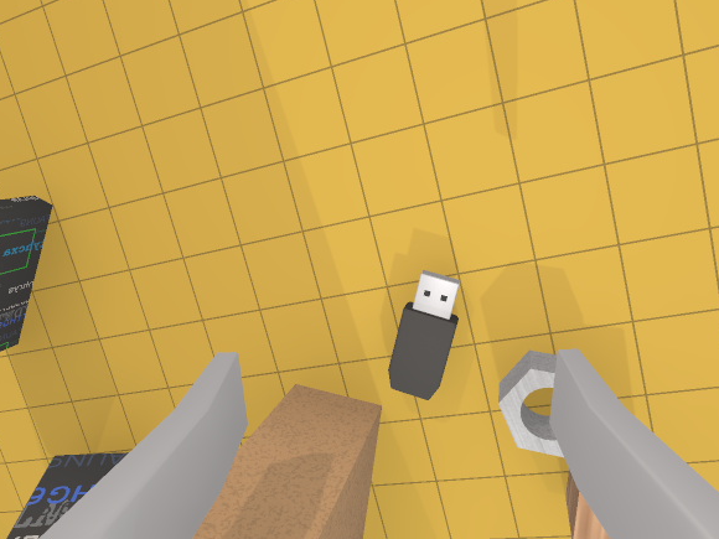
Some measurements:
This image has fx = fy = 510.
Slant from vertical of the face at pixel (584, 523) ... 90°
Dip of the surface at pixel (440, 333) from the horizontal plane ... 0°
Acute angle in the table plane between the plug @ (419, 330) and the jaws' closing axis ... 76°
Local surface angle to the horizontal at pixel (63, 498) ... 90°
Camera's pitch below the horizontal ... 68°
